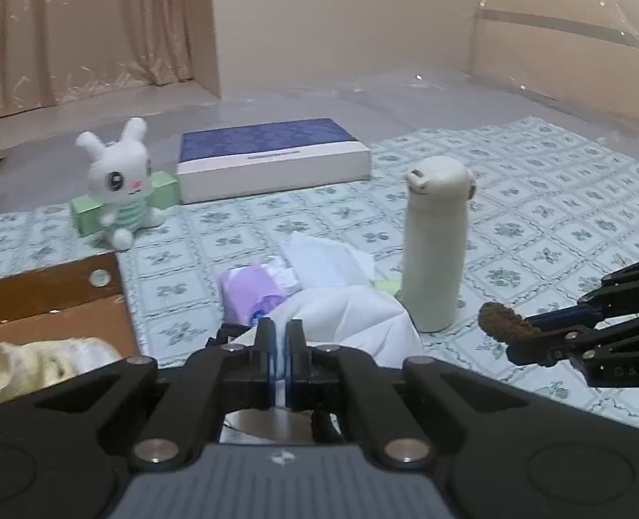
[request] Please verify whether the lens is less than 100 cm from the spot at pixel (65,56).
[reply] nope
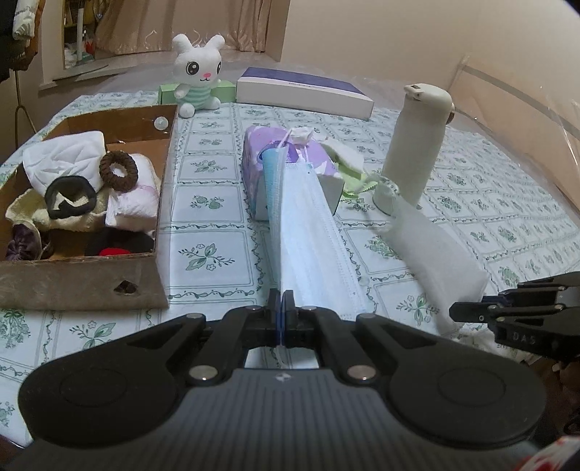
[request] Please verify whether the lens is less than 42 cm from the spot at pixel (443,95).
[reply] yep
